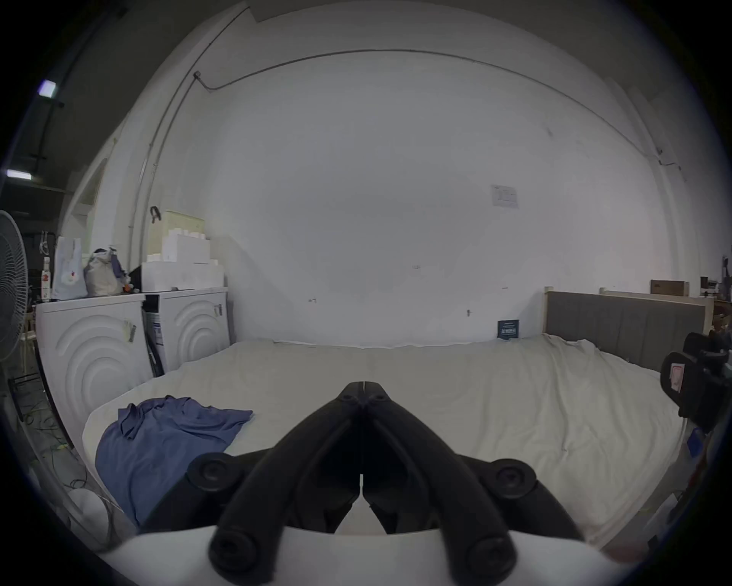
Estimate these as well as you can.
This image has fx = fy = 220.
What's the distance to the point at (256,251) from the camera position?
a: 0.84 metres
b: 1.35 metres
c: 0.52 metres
b
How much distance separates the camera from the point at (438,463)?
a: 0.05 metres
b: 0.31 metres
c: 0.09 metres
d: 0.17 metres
a
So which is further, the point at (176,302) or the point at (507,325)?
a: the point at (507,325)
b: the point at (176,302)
a
